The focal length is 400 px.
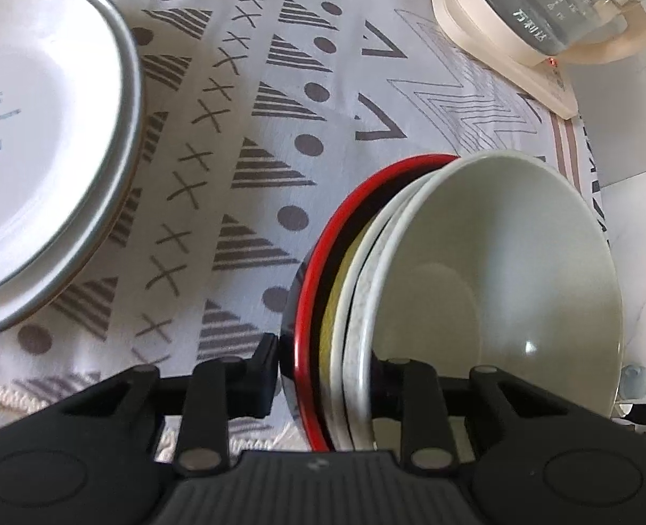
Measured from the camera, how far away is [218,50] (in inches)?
8.48

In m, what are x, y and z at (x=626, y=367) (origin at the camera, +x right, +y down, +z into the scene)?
(0.572, 0.203, 0.567)

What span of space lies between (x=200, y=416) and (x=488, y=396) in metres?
0.06

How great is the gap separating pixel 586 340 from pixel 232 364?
0.540ft

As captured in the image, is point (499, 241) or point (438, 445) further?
point (499, 241)

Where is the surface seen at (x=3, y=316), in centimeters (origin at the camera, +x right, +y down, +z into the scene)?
(-12.2, 2.2, 11.4)

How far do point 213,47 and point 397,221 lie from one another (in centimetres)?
17.9

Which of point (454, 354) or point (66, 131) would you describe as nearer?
point (66, 131)

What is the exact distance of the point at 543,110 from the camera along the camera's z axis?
375 mm

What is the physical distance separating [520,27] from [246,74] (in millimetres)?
257

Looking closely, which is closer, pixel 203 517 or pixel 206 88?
pixel 203 517

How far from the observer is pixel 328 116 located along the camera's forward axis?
240 mm

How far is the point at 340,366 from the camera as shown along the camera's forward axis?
0.11 metres

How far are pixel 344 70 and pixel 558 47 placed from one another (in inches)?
9.14

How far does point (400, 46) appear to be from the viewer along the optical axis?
0.28 metres

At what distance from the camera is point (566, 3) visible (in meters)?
0.24

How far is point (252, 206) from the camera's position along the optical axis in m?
0.21

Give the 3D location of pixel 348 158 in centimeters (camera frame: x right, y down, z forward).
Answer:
(1.6, -6.4, 24.0)

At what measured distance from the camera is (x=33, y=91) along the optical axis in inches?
5.87

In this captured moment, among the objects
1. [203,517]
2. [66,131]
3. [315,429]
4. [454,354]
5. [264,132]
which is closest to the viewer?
[203,517]

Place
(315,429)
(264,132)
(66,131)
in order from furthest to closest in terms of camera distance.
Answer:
(264,132)
(66,131)
(315,429)

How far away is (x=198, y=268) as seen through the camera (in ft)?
0.63

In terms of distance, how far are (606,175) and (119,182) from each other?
3.535 ft
